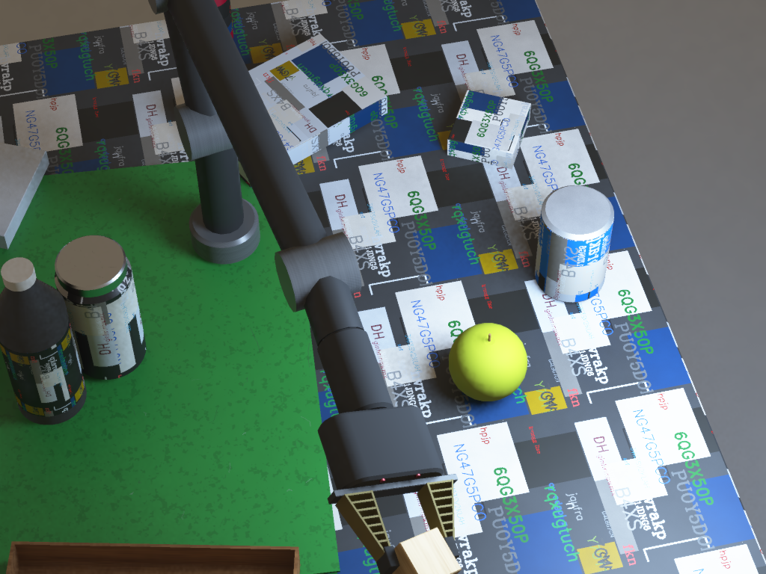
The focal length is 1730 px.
Quick one: the bottle at [39, 347] nearer the lens than the spot at pixel [279, 124]? Answer yes or no. -> yes
Quick one: the spot at pixel [366, 408] or the box at [488, 129], which is farther out from the camera? -> the box at [488, 129]
depth of the spot at pixel [443, 362]
(in cm) Round it. Say it as you would aloud. -> one hundred seventy-seven centimetres
